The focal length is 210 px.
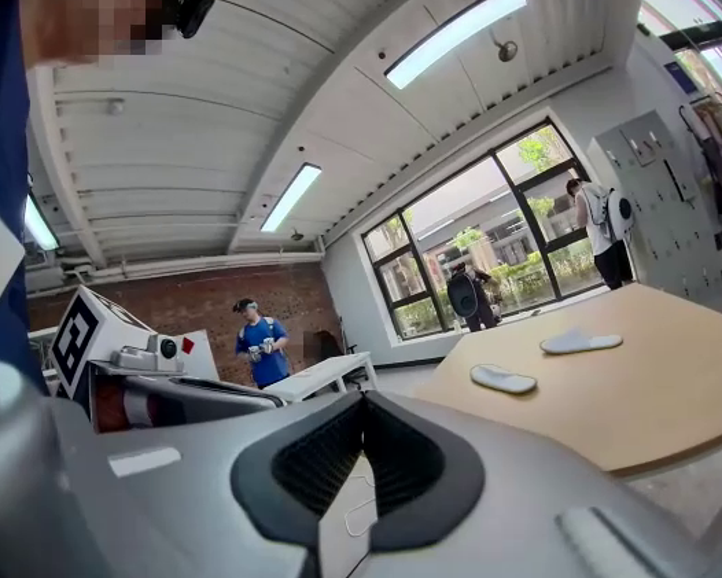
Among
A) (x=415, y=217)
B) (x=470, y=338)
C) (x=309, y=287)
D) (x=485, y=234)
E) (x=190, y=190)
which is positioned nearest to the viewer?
(x=470, y=338)

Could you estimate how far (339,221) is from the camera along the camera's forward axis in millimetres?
3732

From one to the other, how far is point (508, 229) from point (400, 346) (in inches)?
95.86

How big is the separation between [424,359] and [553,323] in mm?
2586

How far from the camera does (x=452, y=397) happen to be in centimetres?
55.4

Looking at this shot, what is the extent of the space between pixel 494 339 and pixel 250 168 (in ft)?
8.237

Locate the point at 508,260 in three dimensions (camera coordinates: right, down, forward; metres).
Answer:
(1.972, -0.390, 2.385)

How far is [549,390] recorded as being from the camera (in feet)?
1.170

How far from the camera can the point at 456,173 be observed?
8.461 ft

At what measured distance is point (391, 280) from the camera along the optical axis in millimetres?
3654

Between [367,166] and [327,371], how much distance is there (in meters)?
2.452

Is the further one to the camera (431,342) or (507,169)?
(431,342)

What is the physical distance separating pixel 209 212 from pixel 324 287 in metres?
2.580

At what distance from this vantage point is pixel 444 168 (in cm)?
243.1

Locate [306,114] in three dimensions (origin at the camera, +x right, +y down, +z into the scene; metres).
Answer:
(-0.428, -1.342, 1.290)

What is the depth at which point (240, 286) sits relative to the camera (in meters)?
3.119

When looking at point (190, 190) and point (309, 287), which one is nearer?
point (190, 190)

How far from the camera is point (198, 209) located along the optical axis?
6.587 ft

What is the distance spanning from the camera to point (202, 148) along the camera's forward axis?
1.344 metres

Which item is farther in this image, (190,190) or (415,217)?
(415,217)

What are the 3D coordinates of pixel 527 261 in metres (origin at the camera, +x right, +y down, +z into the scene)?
(2.161, -0.361, 2.216)

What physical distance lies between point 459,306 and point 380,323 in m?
1.713

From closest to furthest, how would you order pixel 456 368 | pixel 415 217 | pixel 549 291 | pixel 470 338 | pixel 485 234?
1. pixel 456 368
2. pixel 470 338
3. pixel 549 291
4. pixel 485 234
5. pixel 415 217
